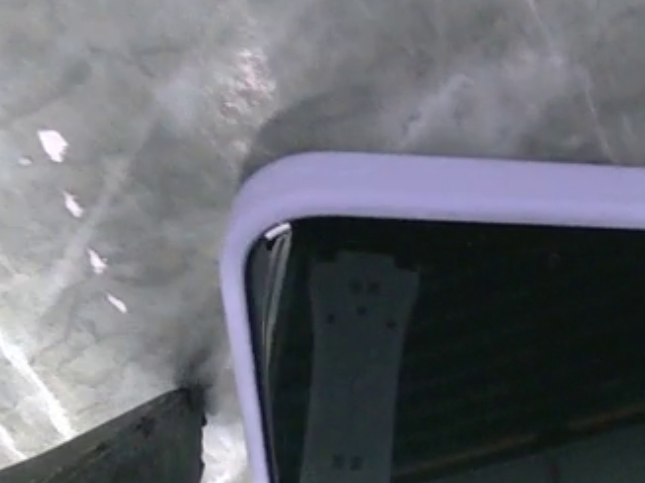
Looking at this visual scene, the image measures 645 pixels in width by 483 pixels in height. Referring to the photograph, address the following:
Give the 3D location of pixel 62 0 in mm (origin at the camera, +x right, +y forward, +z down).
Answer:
(-29, 109, -28)

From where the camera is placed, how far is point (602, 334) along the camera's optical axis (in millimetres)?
121

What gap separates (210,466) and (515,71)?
0.100 meters

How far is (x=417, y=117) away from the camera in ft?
0.373

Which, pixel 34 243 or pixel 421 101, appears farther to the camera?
pixel 34 243

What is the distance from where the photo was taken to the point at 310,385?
0.133 meters

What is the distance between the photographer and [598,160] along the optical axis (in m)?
0.115

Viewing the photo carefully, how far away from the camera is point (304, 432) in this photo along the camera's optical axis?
14.1 centimetres

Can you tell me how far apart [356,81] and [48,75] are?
3.8cm

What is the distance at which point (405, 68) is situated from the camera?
0.109 m

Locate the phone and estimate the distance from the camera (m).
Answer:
(482, 444), 0.140 m

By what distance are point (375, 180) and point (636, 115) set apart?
0.117 ft

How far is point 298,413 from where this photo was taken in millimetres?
138

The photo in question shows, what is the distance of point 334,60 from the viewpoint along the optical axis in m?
0.110

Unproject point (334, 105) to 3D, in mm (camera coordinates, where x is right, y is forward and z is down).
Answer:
(2, 114, -17)

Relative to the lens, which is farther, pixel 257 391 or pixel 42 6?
pixel 257 391

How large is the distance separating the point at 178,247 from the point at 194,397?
0.031 meters

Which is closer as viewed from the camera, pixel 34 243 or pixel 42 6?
pixel 42 6
